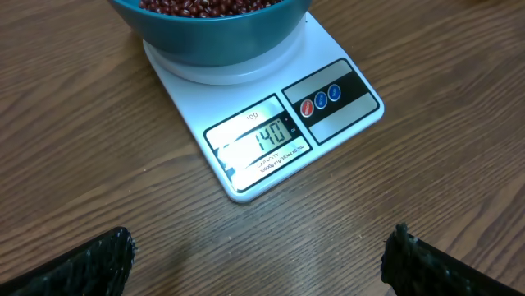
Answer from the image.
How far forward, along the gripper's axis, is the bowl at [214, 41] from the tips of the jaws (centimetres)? 10.0
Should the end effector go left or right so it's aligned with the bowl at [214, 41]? left
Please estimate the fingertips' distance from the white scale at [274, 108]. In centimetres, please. 13.7
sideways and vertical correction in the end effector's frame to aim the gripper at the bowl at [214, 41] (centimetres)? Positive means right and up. -2.9, 6.0
